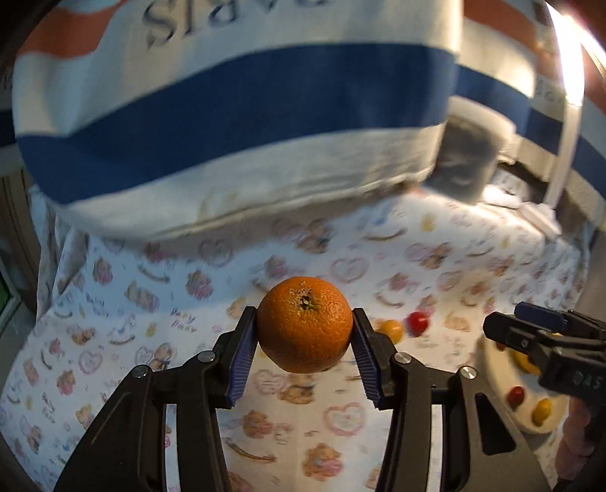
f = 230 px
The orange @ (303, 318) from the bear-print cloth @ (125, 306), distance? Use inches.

9.5 in

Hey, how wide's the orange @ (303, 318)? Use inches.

1.7 in

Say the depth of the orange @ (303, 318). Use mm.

96 mm

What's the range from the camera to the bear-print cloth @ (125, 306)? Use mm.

211 mm

